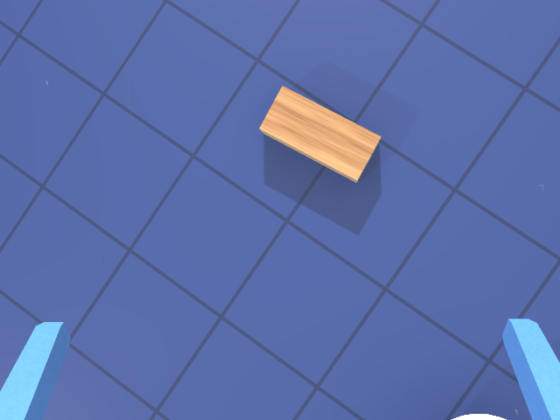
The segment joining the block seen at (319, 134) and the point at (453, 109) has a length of 5.2 cm.
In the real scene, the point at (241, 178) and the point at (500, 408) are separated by 13.0 cm, point to point.
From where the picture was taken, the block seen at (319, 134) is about 20.2 cm away.
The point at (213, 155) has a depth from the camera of 21.8 cm.
